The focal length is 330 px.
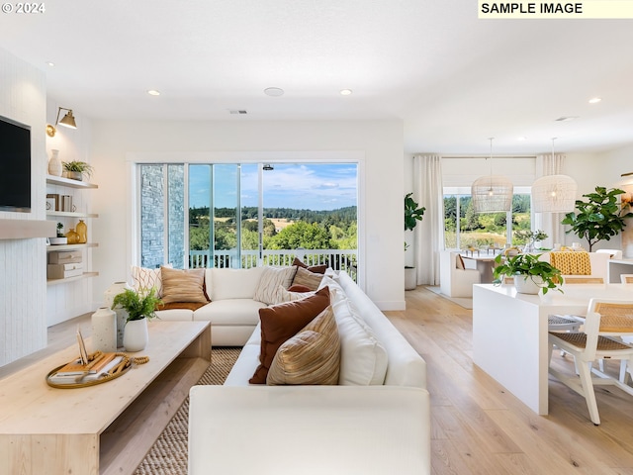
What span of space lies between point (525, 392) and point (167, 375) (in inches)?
99.7

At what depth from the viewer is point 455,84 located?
365cm

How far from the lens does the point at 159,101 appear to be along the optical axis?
413 centimetres

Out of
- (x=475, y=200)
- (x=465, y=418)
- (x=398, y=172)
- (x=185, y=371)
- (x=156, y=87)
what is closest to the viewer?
(x=465, y=418)

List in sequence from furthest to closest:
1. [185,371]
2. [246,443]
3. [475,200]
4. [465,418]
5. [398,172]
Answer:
[475,200] > [398,172] > [185,371] > [465,418] > [246,443]

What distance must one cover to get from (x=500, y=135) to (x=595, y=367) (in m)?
4.15

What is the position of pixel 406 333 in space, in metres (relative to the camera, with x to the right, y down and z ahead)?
(1.05, 1.13, 3.81)

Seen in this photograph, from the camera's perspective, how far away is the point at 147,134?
4902 millimetres

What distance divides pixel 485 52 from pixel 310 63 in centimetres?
162

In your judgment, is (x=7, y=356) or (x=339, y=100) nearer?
(x=7, y=356)

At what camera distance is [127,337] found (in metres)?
2.13

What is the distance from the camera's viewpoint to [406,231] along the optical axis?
724 centimetres

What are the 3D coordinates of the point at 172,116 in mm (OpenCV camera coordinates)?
(-2064, -1738, 4680)

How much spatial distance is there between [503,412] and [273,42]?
3301mm

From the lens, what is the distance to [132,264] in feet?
15.9

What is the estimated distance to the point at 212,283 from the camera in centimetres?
375

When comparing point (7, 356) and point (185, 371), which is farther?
point (7, 356)

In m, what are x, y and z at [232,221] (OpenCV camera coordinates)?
(-1.33, -0.26, 5.18)

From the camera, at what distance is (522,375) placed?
2.24m

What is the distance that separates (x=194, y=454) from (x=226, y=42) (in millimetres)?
2960

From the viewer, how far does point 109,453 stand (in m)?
1.49

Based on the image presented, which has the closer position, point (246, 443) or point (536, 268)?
point (246, 443)

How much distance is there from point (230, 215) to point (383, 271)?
2.53 m
